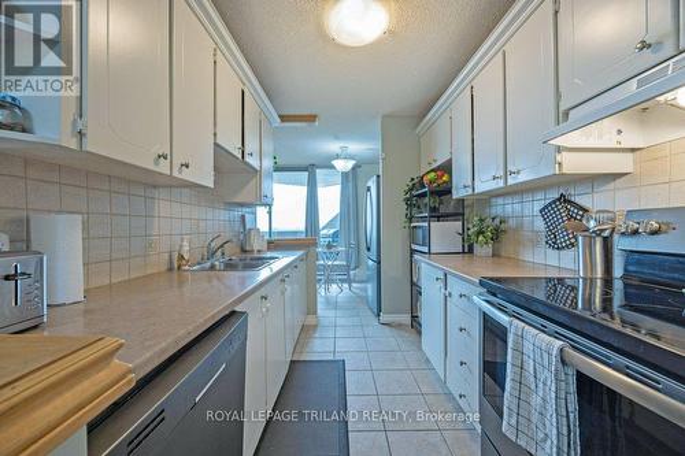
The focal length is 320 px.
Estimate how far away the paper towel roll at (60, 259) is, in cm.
101.5
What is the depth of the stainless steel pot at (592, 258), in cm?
143.9
